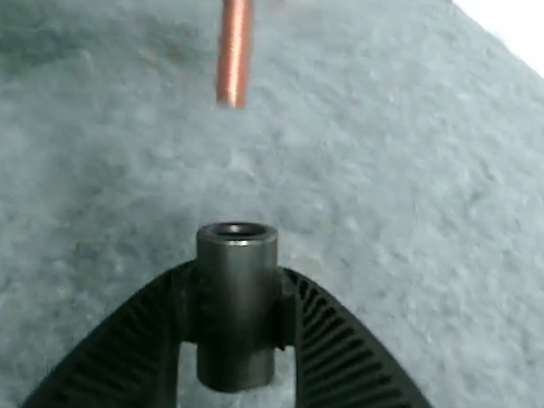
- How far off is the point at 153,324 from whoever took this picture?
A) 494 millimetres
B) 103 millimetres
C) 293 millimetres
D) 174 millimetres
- B) 103 millimetres
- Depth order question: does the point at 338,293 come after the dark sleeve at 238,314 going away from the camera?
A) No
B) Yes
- B) Yes
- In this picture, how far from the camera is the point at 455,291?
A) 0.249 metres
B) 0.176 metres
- A) 0.249 metres
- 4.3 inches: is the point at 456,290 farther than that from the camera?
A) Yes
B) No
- A) Yes
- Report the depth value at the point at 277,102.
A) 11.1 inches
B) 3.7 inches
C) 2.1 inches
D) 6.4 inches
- A) 11.1 inches
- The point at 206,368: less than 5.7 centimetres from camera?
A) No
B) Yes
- A) No
